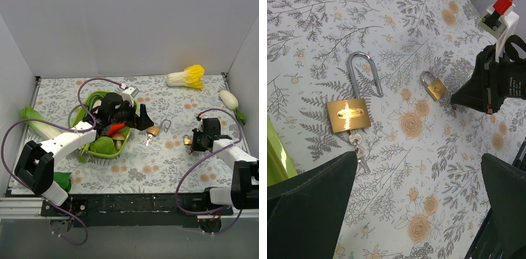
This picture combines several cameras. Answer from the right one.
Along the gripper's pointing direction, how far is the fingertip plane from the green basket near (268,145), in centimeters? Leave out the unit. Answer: 3.9
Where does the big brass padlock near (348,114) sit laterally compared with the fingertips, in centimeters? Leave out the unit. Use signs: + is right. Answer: -10.3
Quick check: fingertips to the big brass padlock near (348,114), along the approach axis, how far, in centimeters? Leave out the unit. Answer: 13.1
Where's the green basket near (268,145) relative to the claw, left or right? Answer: left
